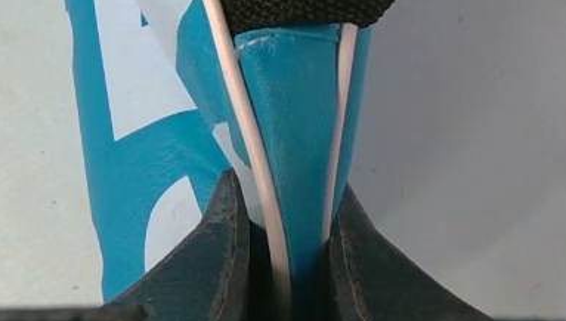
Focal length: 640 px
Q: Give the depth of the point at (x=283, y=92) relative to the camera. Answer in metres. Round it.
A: 0.10
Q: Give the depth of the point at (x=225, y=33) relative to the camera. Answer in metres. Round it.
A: 0.10
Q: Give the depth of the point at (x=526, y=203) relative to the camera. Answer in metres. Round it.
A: 0.35
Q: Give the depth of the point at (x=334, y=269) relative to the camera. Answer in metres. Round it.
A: 0.09
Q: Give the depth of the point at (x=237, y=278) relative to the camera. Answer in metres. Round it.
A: 0.09
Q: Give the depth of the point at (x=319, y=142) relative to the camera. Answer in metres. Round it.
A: 0.10
